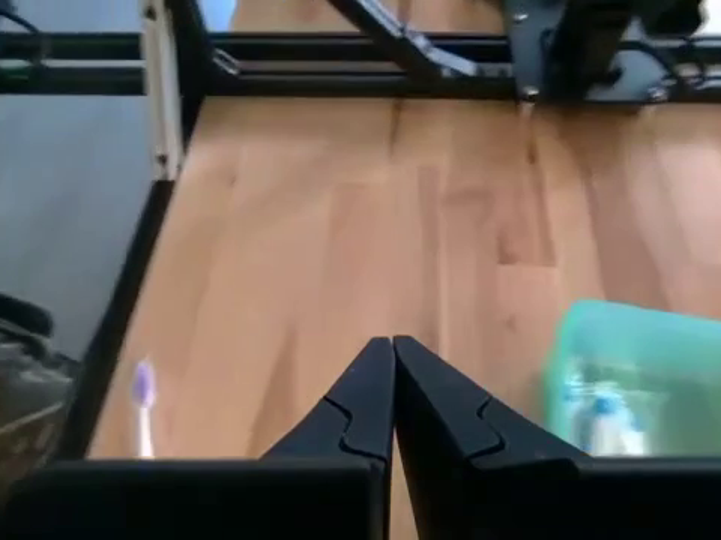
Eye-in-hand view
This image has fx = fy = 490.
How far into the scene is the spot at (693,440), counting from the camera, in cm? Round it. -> 30 centimetres
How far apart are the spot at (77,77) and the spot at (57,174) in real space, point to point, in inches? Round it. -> 44 inches
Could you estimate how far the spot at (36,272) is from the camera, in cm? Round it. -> 124 centimetres
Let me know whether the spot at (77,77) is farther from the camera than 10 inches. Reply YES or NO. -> YES
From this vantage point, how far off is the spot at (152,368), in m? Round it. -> 0.34 metres
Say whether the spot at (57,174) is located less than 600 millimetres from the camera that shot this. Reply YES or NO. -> NO
